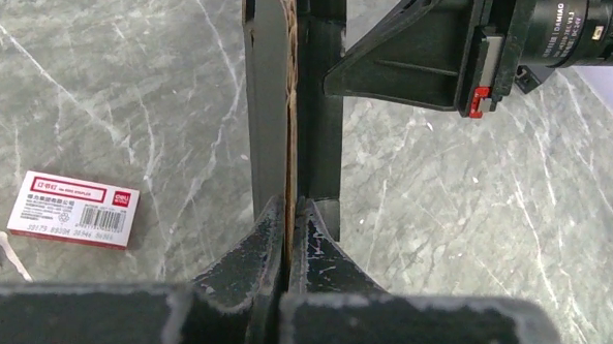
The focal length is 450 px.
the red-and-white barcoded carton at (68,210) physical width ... 3.9cm
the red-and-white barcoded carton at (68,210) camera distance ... 27.8cm
